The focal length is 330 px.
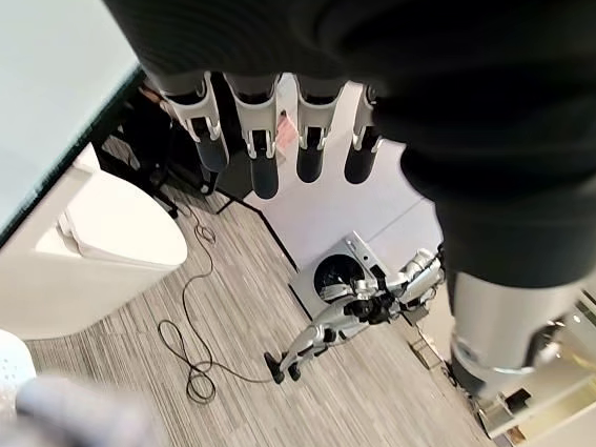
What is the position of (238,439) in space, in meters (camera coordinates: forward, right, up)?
(1.133, -0.215, -0.773)

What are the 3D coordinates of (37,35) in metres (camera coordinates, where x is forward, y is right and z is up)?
(0.201, -0.148, 0.106)

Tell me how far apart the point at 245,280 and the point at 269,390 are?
673 millimetres

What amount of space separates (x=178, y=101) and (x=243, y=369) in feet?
4.786

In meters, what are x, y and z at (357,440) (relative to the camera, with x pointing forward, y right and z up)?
(1.756, 0.337, -1.221)

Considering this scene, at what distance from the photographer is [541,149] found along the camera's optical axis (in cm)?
6.8

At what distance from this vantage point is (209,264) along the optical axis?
1747 mm

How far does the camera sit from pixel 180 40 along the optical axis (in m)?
0.078

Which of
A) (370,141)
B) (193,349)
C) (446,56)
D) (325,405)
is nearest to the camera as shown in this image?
(446,56)

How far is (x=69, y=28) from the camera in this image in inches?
8.02

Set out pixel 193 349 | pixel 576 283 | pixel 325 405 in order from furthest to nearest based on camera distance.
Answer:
pixel 325 405 > pixel 193 349 > pixel 576 283

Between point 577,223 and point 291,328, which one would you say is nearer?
point 577,223

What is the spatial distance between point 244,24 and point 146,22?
22 mm

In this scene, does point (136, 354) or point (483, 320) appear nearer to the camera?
point (483, 320)

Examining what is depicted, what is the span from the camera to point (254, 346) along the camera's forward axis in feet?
5.206

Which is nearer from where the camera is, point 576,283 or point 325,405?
point 576,283

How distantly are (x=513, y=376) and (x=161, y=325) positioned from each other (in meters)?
1.268

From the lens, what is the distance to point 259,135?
0.570 feet

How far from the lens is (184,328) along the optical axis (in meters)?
1.296

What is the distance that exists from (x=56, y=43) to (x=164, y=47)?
0.181 metres

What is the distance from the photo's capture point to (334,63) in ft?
0.254

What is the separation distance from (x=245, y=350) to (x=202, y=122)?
1.502m

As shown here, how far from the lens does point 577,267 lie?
3.63 inches
